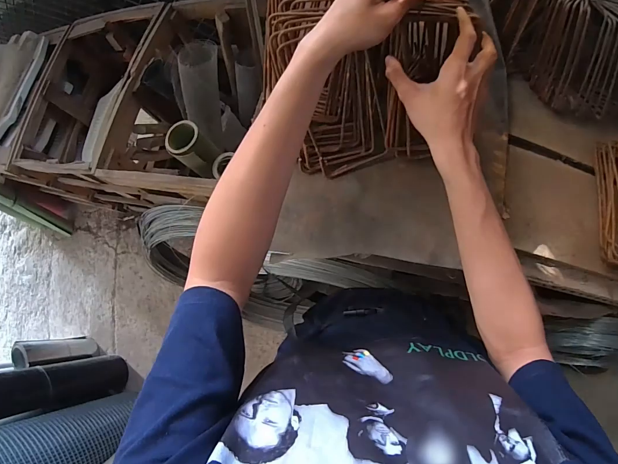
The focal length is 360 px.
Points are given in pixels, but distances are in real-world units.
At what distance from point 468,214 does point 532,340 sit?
6.11 inches

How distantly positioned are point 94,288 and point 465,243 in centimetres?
191.5

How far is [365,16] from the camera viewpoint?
10.33 inches

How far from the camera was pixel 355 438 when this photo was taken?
209mm

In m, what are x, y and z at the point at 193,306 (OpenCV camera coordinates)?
(-0.094, 0.058, 0.274)

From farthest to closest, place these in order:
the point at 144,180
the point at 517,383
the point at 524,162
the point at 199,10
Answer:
the point at 199,10 > the point at 144,180 > the point at 524,162 > the point at 517,383

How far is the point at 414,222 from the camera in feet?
1.50

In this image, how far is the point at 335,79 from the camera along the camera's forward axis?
431 millimetres

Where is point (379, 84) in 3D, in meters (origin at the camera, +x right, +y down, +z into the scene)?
(0.079, -0.177, 0.394)

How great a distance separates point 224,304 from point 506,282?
27.1 centimetres

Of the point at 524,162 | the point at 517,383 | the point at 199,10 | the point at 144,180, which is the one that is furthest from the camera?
the point at 199,10

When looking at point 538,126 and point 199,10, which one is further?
point 199,10

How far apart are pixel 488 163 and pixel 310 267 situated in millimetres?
485

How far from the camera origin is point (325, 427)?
21.9 cm

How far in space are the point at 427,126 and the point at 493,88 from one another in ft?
0.81

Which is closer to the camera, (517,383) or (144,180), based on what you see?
(517,383)

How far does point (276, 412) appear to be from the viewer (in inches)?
9.39

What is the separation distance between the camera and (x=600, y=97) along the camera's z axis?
0.40m

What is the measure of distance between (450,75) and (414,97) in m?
0.04

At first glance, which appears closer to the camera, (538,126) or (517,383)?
(517,383)

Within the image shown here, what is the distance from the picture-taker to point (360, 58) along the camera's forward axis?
380 millimetres

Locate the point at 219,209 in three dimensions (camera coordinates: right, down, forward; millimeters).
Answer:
(-77, -20, 299)

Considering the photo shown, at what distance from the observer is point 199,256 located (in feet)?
1.00
